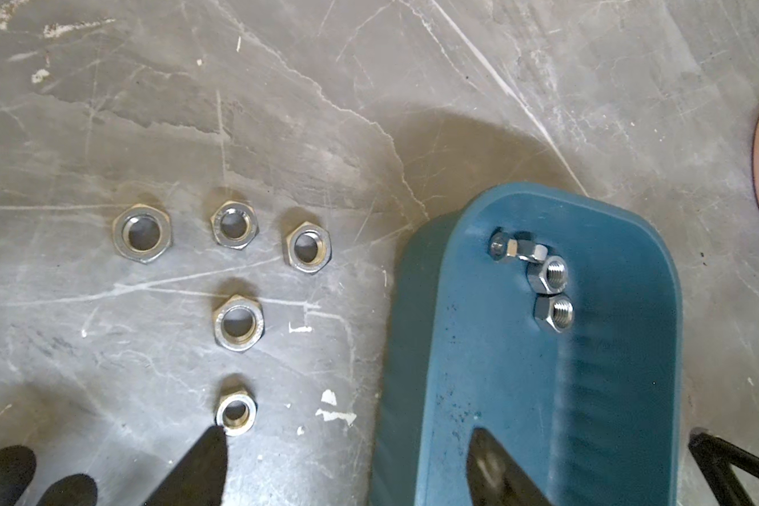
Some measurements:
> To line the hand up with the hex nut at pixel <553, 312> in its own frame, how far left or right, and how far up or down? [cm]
right 14.0 cm; down 7.0 cm
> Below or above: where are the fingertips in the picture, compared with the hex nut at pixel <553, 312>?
below
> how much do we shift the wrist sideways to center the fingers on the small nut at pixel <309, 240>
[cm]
left 1.6 cm
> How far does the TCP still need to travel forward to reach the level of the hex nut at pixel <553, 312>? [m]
0.140 m
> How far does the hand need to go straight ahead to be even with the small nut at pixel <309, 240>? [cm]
12.2 cm
